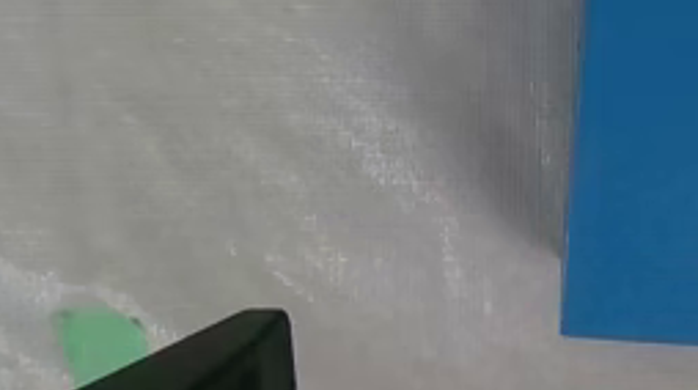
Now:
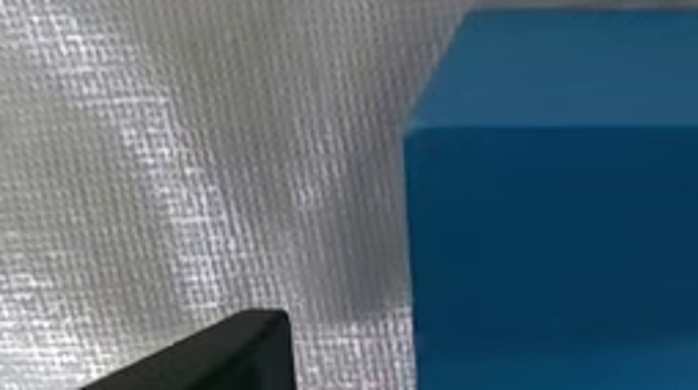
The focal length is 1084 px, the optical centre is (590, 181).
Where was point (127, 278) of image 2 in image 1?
[393, 5]
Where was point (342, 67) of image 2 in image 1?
out of view
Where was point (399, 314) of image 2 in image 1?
[537, 38]
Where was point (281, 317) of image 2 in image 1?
on the gripper
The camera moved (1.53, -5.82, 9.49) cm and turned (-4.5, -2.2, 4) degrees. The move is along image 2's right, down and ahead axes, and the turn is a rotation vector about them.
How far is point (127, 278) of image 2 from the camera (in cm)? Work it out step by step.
Match in image 1: (393, 5)
Lens distortion: small
Corrected for the turn = (393, 5) rotated by (4.5, 2.2, -4) degrees = (418, -69)
Shift in y = -69 − 278 = -347 px
Pixels from centre = -69 − 181 = -250 px
Depth = (focal length × move down − pixels from centre × move ahead) / shift = (1084 × (-5.82) − (-250) × 9.49) / (-347) = (-6308.88 − (-2372.5)) / (-347) = -3936.38 / (-347) = 11.3 cm
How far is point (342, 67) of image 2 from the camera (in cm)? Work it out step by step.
Match in image 1: out of view, so can't triangulate
Depth ≈ 10.5 cm
